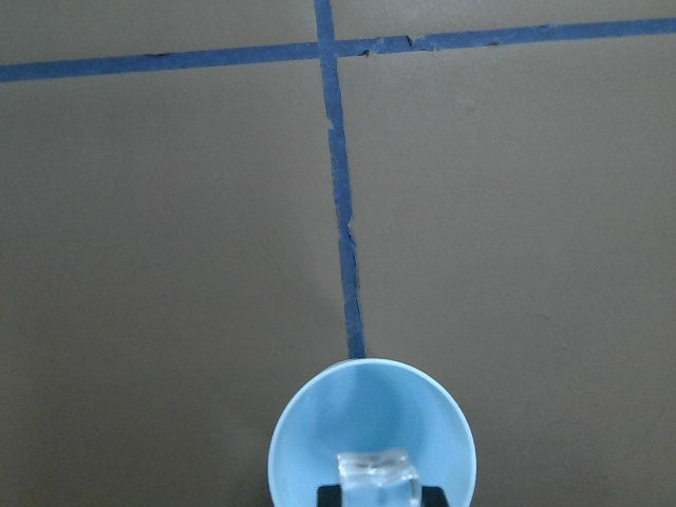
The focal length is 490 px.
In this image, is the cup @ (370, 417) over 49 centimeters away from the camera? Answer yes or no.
no

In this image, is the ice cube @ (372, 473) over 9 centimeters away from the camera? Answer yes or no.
yes

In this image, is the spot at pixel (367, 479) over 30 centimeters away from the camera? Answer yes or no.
no

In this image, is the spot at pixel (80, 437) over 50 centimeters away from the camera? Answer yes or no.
no

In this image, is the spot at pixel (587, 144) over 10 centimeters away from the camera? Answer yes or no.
yes

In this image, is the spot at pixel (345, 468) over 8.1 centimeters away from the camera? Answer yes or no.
yes

